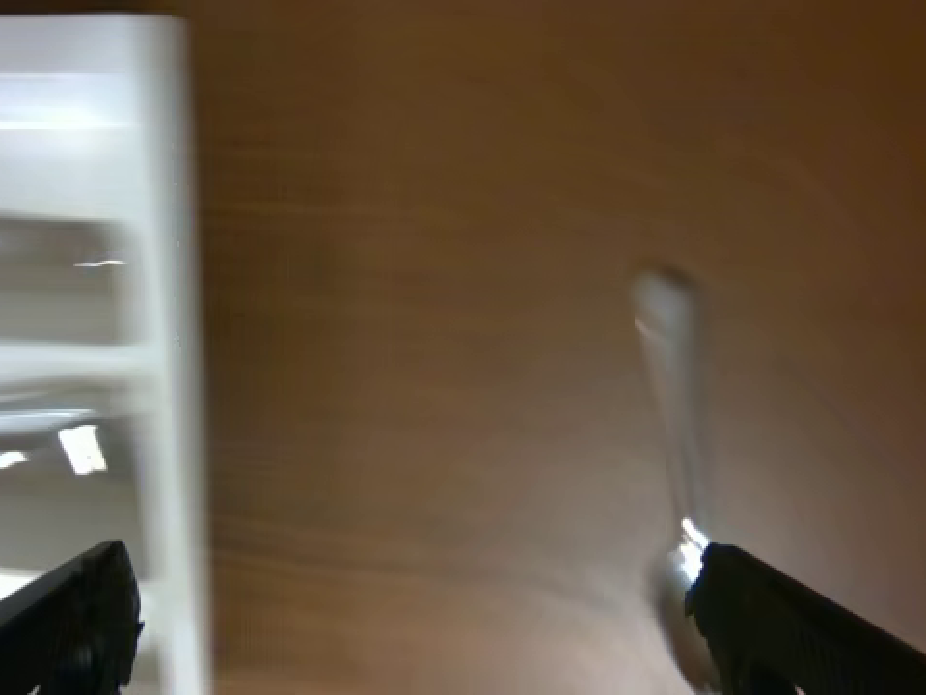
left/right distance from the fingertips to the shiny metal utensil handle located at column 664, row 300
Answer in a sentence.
The side-to-side move that centers the gripper on the shiny metal utensil handle located at column 664, row 300 is 10.5 cm to the right.

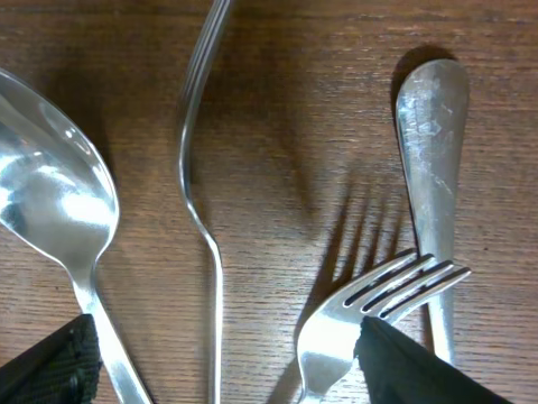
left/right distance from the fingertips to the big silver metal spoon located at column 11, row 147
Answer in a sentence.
The side-to-side move that centers the gripper on the big silver metal spoon located at column 11, row 147 is 5.9 cm to the left.

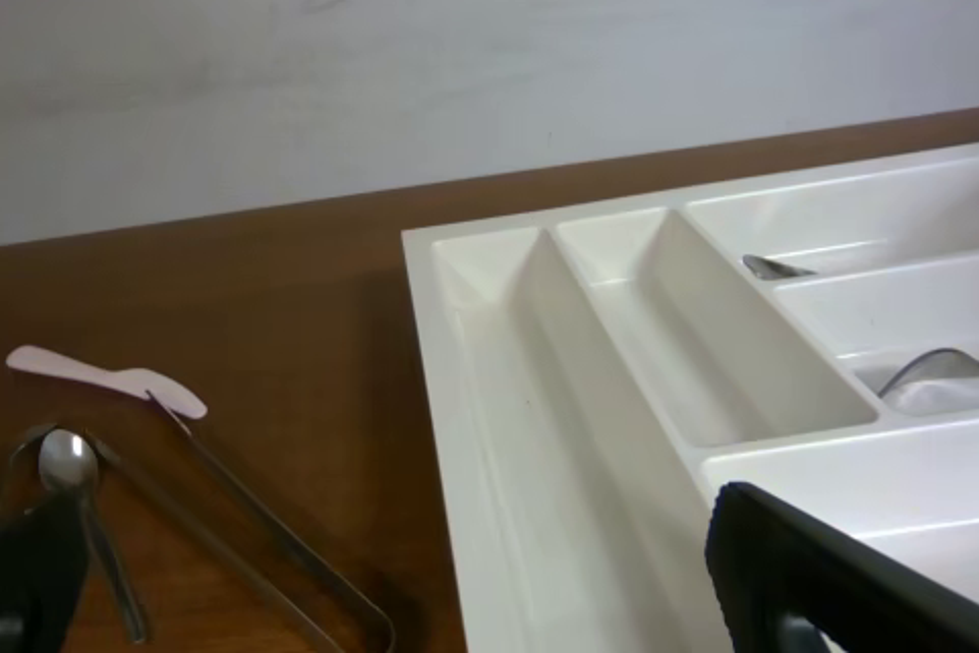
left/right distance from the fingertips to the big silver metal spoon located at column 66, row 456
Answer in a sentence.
The side-to-side move that centers the gripper on the big silver metal spoon located at column 66, row 456 is 17.5 cm to the left.

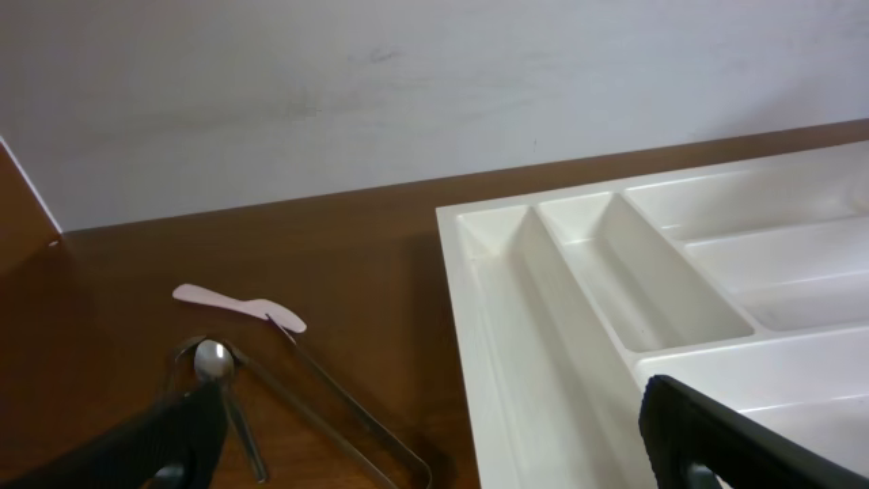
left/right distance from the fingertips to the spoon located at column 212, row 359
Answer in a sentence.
The side-to-side move that centers the gripper on the spoon located at column 212, row 359 is 17.5 cm to the left.

